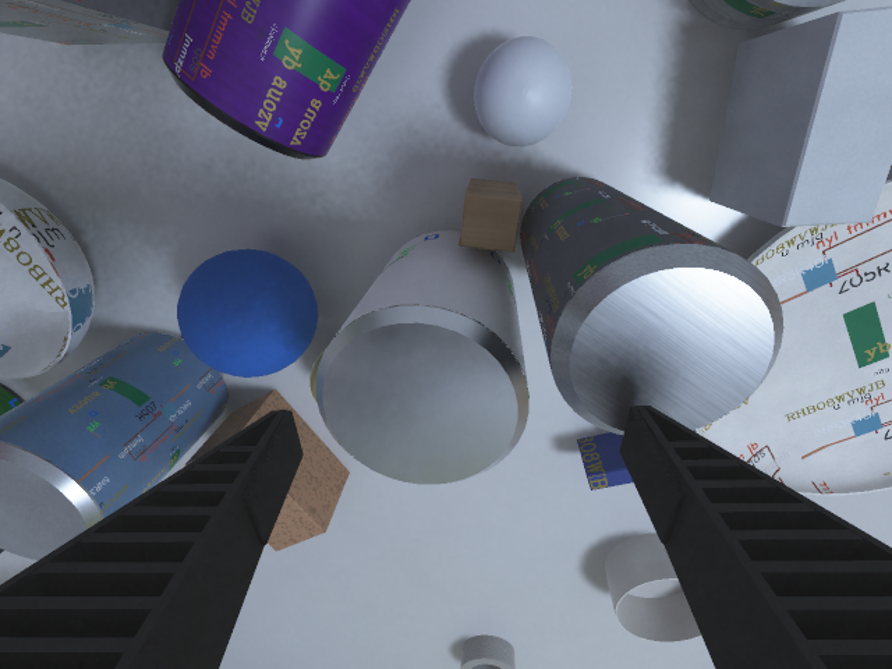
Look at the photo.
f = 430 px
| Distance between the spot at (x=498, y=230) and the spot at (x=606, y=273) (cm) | 8.2 centimetres |
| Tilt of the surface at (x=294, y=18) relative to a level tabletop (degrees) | 23° |
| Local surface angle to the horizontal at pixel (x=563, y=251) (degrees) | 90° |
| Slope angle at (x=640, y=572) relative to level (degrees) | 89° |
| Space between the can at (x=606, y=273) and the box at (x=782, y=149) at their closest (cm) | 3.8 centimetres |
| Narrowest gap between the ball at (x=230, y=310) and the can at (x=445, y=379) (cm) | 2.9 centimetres |
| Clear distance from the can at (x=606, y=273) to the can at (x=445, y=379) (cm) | 1.0 centimetres |
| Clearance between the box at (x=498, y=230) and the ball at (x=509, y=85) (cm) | 1.7 centimetres |
